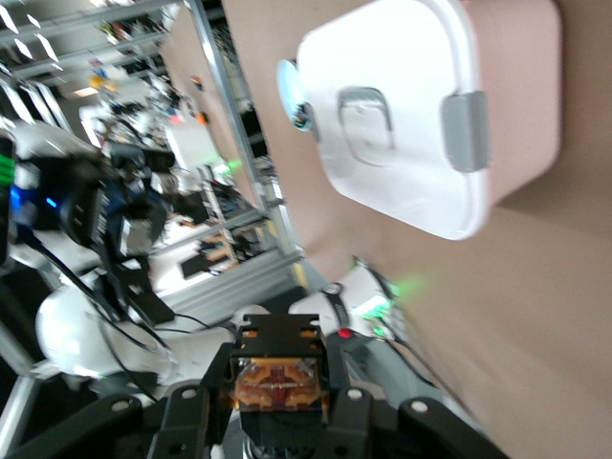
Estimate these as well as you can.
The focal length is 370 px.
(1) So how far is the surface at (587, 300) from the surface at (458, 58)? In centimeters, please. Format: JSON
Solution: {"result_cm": 33.7}
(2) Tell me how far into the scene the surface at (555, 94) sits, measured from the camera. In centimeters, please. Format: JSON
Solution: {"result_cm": 35.9}
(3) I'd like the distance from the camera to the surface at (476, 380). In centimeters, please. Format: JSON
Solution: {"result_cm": 73.2}
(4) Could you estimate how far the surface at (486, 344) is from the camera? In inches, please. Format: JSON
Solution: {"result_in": 25.7}
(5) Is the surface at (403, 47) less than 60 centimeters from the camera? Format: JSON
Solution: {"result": true}
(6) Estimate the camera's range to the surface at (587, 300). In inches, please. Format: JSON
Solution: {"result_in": 16.9}
